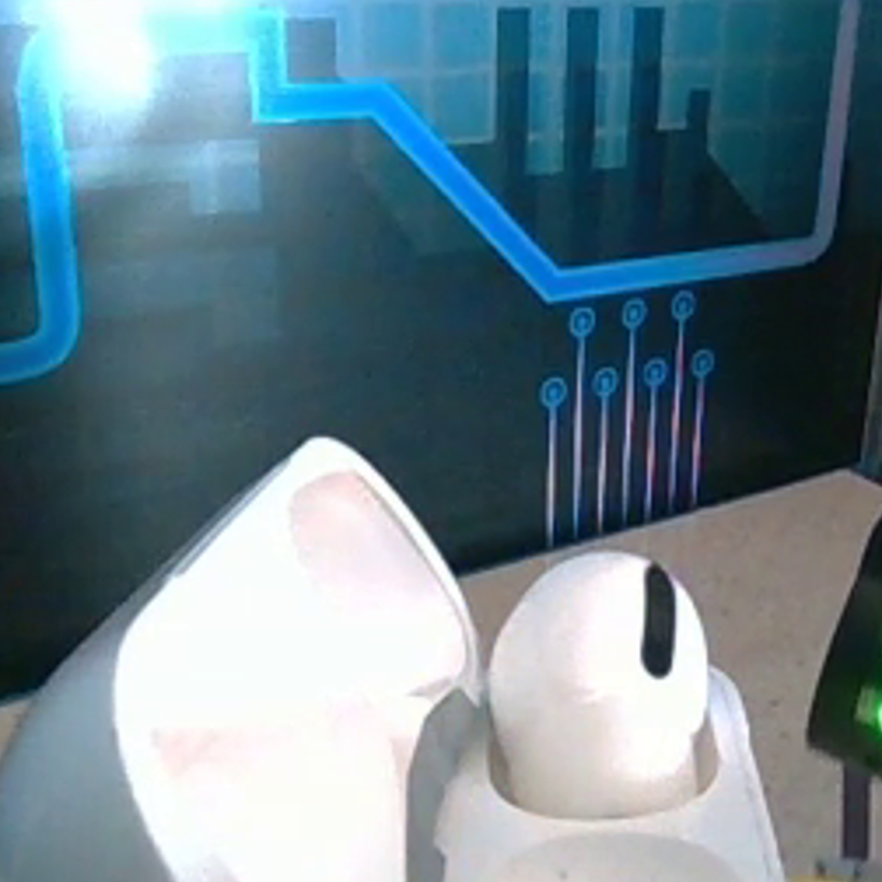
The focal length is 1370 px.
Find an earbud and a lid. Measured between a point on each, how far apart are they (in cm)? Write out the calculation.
Earbud: pixel (600, 656), depth ≈ 8.1 cm
Lid: pixel (274, 677), depth ≈ 6.7 cm
Offset across the image ≈ 1.6 cm
Depth offset = 8.1 - 6.7 = 1.4 cm
Straight-line distance = sqrt(offset across the image^2 + depth offset^2) = sqrt(1.6^2 + 1.4^2) = 2.1 cm
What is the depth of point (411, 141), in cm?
67.4
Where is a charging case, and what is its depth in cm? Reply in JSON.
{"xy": [267, 866], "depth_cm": 5.8}
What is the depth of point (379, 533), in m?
0.087
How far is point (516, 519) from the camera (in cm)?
79.1
